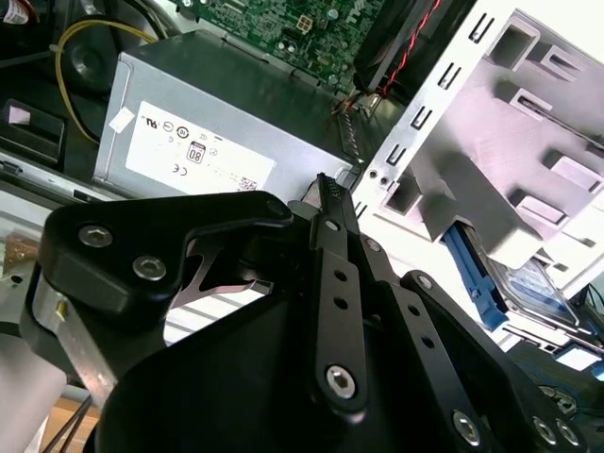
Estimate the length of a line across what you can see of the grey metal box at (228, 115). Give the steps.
Physical size ~ 14.7 cm
Edge pixels: (107, 112), (335, 118)
Size in the image = sqrt((335 - 107)**2 + (118 - 112)**2) = 228 px
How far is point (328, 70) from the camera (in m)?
0.317
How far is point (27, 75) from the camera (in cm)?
31.7
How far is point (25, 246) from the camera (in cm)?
44.4
